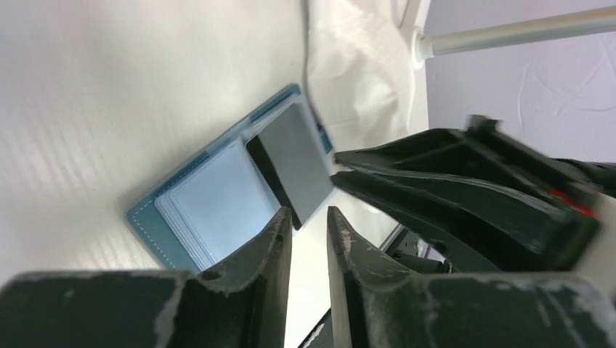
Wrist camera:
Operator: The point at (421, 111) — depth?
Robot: 50.8 cm
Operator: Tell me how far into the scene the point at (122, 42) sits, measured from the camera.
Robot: 15.0 cm
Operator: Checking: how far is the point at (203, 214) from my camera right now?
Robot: 17.8 cm
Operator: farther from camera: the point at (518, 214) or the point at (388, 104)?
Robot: the point at (388, 104)
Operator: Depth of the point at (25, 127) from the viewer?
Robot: 12.3 cm
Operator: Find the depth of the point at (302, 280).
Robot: 27.6 cm
